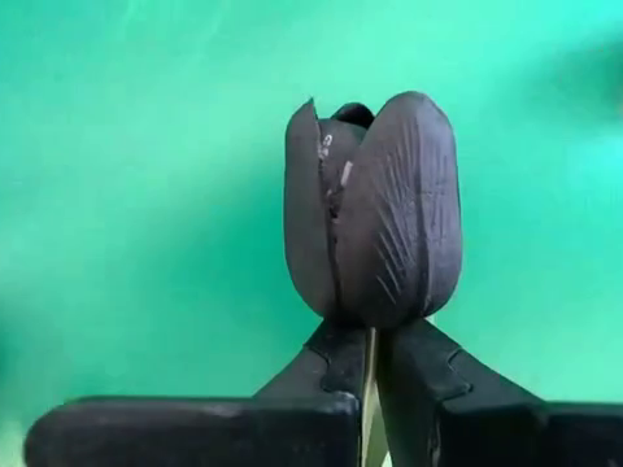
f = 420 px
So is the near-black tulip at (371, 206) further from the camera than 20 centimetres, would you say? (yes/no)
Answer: No
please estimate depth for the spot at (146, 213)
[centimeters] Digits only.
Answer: 14.7
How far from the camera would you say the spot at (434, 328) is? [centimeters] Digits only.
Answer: 7.8
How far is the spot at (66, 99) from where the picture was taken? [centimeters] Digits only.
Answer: 13.9
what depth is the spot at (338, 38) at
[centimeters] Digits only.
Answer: 14.6
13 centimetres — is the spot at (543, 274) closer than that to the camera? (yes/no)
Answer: No
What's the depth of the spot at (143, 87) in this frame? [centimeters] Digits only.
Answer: 14.1
